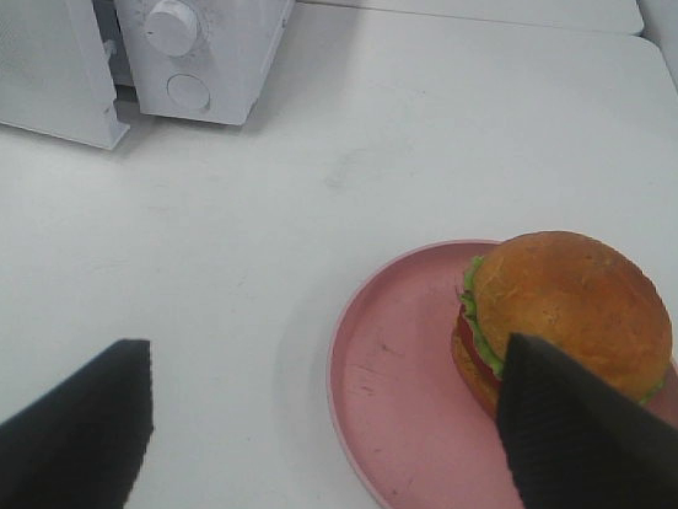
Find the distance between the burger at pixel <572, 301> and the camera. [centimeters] Roughly 32 cm
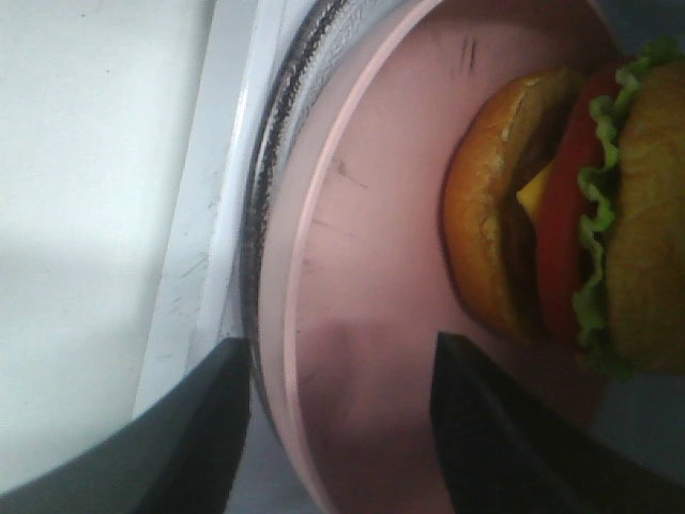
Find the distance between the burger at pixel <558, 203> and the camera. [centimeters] Roughly 16 cm
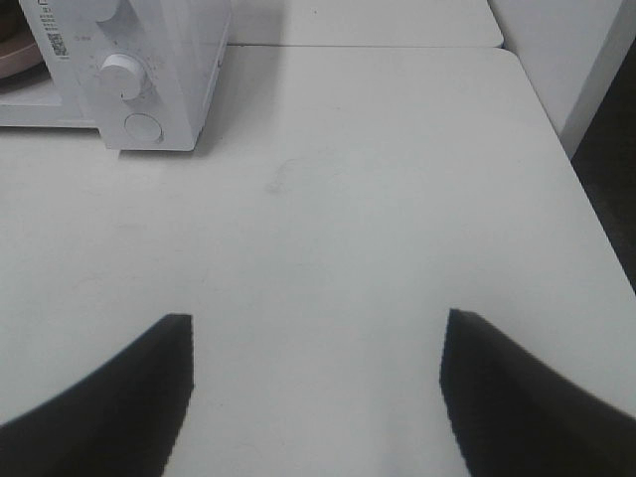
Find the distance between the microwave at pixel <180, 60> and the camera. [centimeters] Roughly 47 cm
